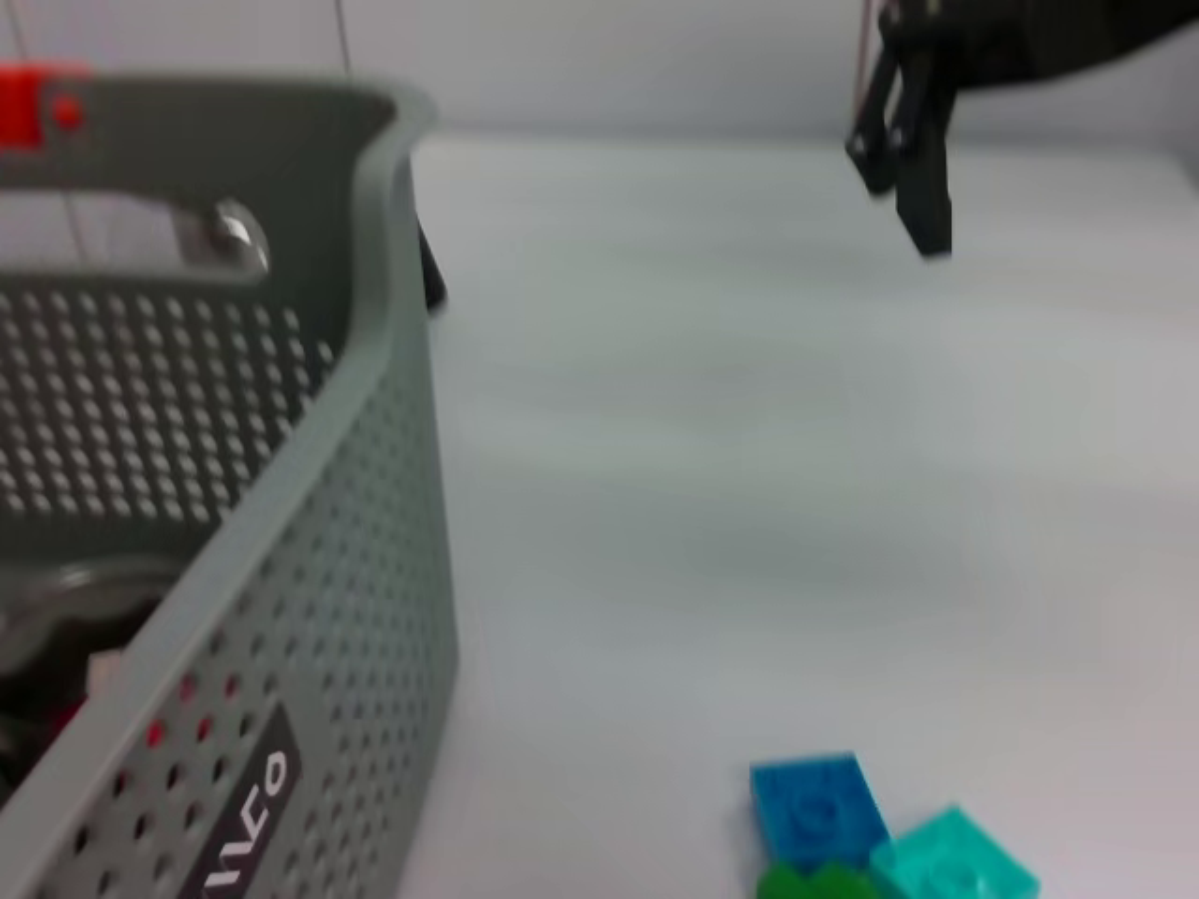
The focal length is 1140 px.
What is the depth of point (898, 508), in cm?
45.0
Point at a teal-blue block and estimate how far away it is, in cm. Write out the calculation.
Pixel: (947, 860)
Endpoints: (873, 853), (1006, 853)
Span in the image = 1006 − 873 = 133 px
Actual span ≈ 3.5 cm
Distance from the camera = focal length × actual span / span in the image = 1140 × 3.5 / 133 = 30.0 cm
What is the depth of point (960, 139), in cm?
81.4
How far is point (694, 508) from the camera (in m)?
0.455
